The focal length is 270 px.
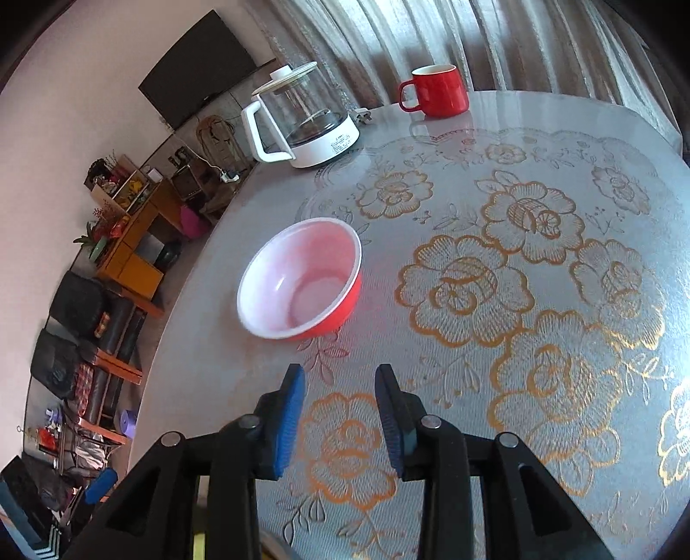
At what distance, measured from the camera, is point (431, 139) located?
31.8 centimetres

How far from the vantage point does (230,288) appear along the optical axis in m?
0.329

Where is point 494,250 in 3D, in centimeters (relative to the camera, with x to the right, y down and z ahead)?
(13.4, -4.3, 19.7)

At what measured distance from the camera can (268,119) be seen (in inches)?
12.66

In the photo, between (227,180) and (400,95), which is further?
(227,180)

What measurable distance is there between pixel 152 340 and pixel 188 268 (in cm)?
77.1

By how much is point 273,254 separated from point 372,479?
0.683 feet

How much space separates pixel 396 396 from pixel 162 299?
274.4cm

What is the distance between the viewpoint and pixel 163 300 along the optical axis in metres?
2.186

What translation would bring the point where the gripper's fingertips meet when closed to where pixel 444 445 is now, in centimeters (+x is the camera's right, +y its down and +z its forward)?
(3.1, 0.8, -6.2)

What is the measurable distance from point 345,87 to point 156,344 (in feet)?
8.009

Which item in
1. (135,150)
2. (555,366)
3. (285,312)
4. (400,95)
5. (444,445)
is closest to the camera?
(444,445)

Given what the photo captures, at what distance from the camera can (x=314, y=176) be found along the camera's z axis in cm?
38.7

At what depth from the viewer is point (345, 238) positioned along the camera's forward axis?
210mm

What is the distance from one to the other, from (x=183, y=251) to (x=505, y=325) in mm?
2964

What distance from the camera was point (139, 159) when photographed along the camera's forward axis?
6.250 feet

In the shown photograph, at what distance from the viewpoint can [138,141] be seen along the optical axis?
5.559 feet

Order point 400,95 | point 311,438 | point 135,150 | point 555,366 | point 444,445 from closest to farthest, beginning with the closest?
point 444,445, point 555,366, point 311,438, point 400,95, point 135,150

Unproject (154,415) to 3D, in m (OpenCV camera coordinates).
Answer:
(-0.258, 0.160, 0.278)

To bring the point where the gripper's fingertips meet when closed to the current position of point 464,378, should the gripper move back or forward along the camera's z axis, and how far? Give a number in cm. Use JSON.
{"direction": "forward", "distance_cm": 3.3}

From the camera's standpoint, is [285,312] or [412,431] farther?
[285,312]

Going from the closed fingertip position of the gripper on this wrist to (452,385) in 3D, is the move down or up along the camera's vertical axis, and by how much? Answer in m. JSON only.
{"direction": "down", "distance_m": 0.022}

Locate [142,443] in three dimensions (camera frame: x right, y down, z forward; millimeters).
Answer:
(-285, 209, 262)

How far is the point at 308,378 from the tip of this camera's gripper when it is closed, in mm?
94

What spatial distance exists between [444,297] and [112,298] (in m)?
2.824

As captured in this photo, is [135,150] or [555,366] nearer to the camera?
[555,366]

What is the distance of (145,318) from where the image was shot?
2253mm
